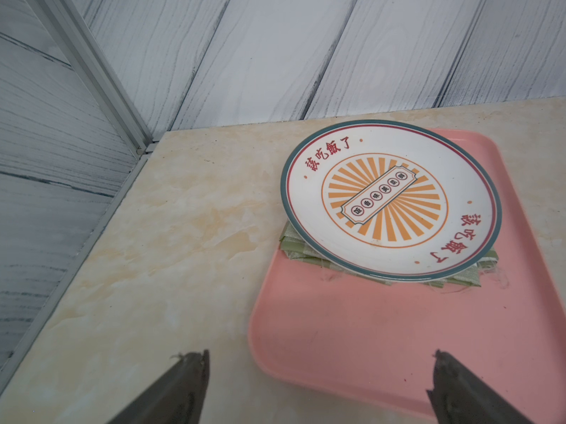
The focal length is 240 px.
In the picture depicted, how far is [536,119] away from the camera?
0.995 ft

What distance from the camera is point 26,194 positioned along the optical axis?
0.295m

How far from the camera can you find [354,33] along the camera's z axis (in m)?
0.329

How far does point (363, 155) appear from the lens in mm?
265

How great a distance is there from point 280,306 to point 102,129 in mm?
391

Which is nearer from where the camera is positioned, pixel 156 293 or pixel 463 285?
pixel 463 285

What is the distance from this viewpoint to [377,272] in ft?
0.525

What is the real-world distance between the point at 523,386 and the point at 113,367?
278 mm

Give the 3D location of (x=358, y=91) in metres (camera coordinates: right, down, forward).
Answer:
(0.121, -0.178, 0.374)

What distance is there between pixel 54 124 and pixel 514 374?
0.512m

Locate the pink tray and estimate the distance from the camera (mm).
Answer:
(366,348), 158 mm

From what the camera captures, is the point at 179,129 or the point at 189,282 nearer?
the point at 189,282

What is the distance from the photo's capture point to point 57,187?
326mm

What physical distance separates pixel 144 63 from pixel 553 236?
1.754 ft

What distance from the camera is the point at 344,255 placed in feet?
0.584

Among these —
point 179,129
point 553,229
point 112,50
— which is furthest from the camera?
point 179,129

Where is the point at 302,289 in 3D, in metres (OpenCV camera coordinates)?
(0.017, 0.061, 0.194)

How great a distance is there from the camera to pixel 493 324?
0.502 feet
